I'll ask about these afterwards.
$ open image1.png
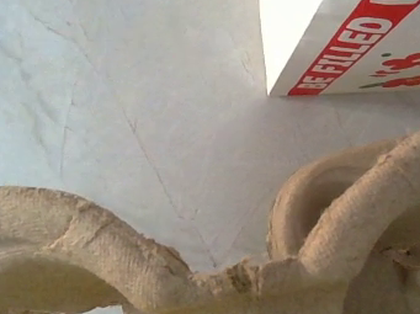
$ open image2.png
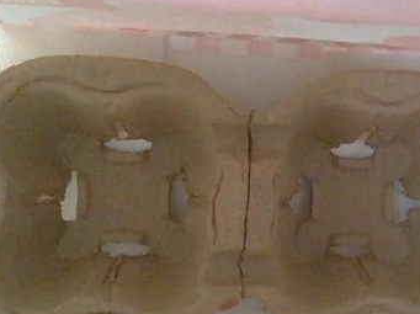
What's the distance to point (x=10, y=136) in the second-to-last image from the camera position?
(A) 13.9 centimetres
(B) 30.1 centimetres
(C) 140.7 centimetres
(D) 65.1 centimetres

(B)

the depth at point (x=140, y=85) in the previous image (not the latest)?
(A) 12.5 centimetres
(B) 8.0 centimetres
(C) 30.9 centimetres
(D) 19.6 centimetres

(C)

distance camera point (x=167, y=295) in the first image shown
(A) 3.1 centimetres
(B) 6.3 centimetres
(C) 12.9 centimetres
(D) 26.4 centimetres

(B)

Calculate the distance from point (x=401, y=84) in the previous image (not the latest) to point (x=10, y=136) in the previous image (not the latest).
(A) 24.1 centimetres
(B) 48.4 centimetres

(A)

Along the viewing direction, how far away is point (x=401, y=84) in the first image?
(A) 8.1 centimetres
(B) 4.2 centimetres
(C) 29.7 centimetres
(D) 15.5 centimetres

(C)

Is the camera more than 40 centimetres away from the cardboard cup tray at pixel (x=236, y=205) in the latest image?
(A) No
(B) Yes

(A)

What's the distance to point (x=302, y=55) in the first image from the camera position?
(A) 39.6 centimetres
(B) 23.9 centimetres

(B)

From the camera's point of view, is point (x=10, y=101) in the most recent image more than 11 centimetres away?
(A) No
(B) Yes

(B)

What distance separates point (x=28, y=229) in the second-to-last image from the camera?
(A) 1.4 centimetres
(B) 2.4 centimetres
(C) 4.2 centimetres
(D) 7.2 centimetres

(D)

